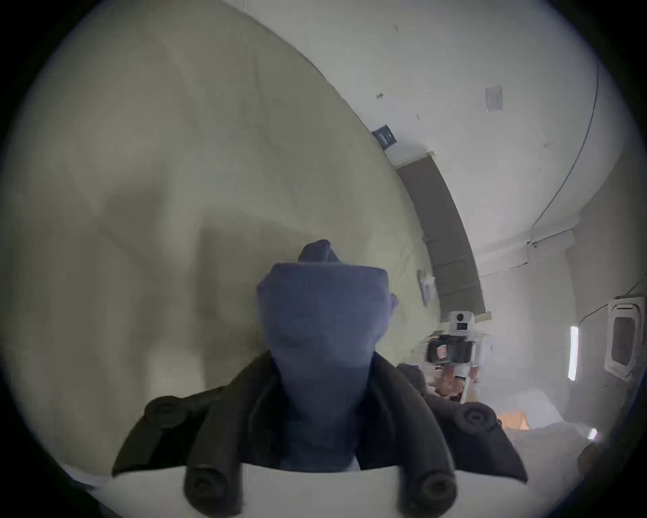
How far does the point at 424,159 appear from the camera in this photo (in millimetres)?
1161

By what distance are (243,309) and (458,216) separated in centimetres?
125.6

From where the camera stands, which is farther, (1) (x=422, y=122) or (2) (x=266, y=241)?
(1) (x=422, y=122)

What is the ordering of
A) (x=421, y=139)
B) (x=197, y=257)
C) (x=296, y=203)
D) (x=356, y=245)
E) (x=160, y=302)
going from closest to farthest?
(x=160, y=302)
(x=197, y=257)
(x=296, y=203)
(x=356, y=245)
(x=421, y=139)

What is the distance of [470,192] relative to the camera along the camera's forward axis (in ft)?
5.29

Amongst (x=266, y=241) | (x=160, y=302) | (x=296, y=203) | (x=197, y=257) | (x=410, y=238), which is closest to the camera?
(x=160, y=302)

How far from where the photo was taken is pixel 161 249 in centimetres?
8.9

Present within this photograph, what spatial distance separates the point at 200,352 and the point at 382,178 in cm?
77.2

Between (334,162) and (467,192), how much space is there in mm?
2059

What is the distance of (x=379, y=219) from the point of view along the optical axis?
1.568ft

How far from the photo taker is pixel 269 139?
0.641 ft

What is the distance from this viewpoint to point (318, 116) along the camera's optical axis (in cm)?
35.3

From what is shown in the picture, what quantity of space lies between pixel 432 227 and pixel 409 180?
0.40m

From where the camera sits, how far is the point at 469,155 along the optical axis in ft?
3.79

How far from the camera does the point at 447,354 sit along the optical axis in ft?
0.77

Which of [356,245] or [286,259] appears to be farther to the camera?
[356,245]

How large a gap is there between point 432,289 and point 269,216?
38.31 inches

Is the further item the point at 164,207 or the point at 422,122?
the point at 422,122

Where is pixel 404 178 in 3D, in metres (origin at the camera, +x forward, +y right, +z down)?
(1.215, 0.579, -0.583)

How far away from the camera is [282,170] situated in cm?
20.3

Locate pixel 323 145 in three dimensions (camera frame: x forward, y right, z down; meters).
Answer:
(0.321, -0.001, -0.216)

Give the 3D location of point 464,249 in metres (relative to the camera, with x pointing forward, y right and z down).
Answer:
(0.920, 0.820, -0.060)

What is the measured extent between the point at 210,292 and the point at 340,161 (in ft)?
1.18
